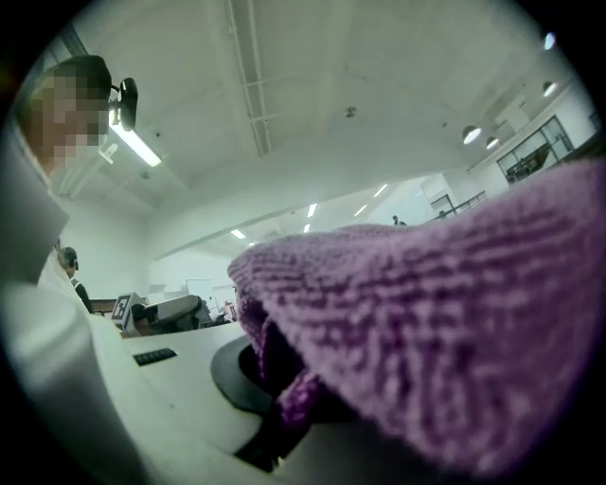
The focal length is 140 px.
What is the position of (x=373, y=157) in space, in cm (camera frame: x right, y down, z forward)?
(146.1, -174.0, 258.4)

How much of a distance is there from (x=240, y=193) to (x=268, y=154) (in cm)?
96.9

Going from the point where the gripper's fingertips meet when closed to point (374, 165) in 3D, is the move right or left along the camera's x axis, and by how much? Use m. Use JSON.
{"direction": "right", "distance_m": 1.476}

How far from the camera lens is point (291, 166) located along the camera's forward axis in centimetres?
259.5

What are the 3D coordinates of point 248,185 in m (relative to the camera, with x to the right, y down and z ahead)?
(-1.063, -1.069, 2.555)

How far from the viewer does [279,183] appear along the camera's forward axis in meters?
2.593

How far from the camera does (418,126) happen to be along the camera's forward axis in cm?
240.8

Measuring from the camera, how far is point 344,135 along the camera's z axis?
2.543 metres

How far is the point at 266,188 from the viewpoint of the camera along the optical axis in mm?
2580

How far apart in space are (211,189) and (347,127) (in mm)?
3118

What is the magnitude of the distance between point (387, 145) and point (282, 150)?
2.279 m

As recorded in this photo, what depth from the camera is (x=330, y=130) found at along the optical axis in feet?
8.322

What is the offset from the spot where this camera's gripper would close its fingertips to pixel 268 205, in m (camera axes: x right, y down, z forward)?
(-0.652, -0.717, 2.476)

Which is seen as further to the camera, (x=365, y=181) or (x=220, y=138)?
(x=365, y=181)

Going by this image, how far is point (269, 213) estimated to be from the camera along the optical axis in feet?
8.446

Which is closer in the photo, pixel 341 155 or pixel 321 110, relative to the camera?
pixel 321 110

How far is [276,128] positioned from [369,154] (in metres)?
1.920

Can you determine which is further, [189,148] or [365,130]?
[365,130]

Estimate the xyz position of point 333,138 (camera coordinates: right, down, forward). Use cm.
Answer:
(61.8, -210.4, 256.0)

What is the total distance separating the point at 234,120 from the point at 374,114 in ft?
9.209

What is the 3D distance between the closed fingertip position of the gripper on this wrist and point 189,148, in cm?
310.4

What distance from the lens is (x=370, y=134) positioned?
2.506 m

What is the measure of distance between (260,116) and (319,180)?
1.537 metres

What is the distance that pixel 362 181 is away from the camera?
262.6 centimetres
